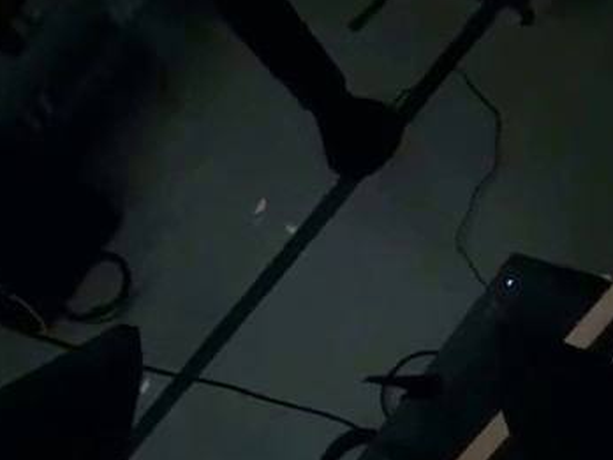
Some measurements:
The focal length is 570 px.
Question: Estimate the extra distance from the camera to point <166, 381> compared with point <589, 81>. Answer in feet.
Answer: 1.1 feet

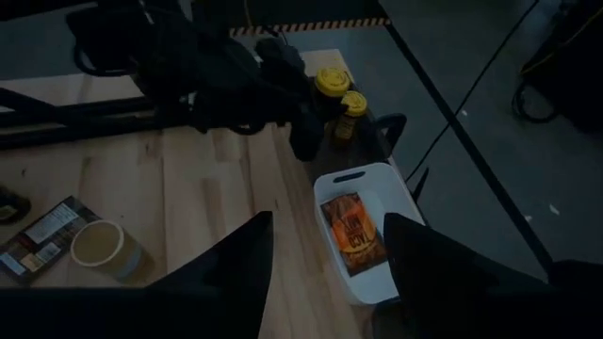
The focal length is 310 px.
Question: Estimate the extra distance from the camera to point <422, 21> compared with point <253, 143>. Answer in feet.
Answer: 6.5 feet

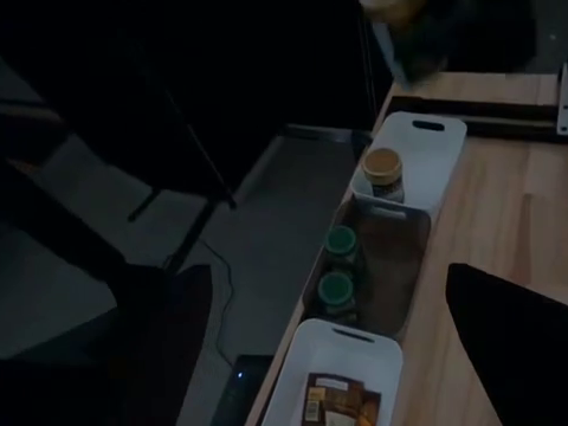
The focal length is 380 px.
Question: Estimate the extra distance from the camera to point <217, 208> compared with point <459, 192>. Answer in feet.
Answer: 4.6 feet

